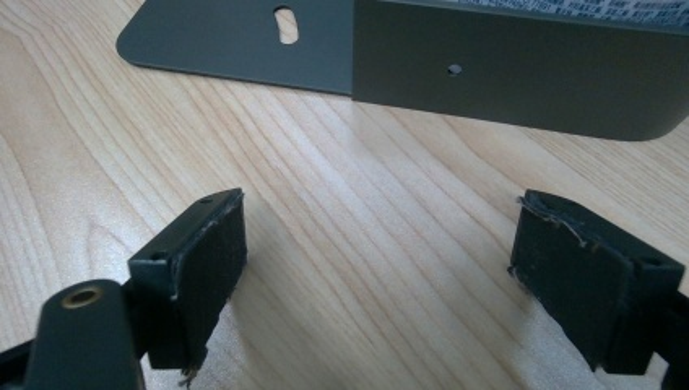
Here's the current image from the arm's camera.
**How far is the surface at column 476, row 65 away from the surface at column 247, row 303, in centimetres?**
About 9.7 centimetres.

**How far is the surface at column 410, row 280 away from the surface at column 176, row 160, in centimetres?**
About 8.6 centimetres.

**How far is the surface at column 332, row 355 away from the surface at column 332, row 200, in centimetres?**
About 4.5 centimetres.

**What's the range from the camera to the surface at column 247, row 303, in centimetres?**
About 9.7 centimetres.

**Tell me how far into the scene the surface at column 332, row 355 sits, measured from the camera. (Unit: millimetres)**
About 91 millimetres.

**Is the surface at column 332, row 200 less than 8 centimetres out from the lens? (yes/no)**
No.

